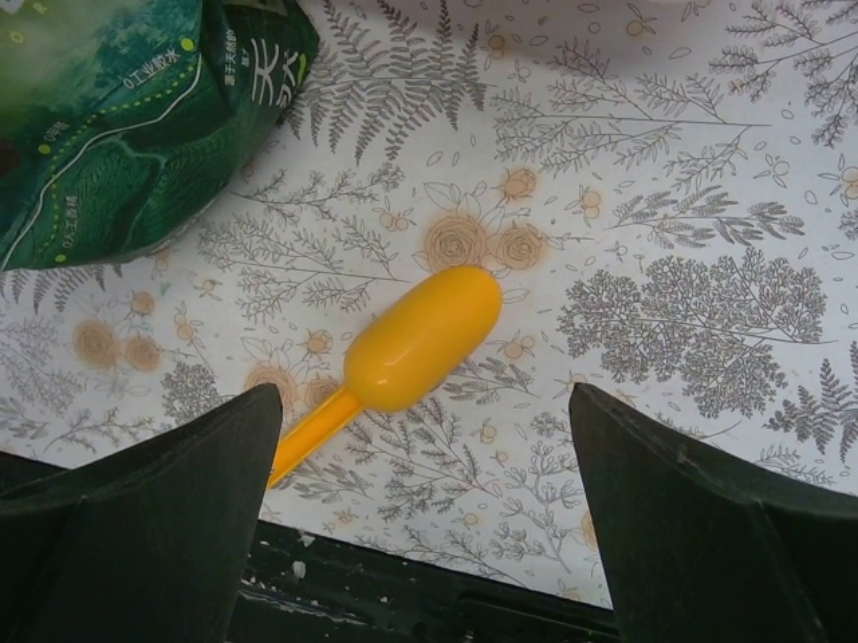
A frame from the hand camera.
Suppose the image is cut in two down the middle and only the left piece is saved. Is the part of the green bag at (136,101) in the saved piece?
Yes.
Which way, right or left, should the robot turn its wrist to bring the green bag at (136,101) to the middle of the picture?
Left.
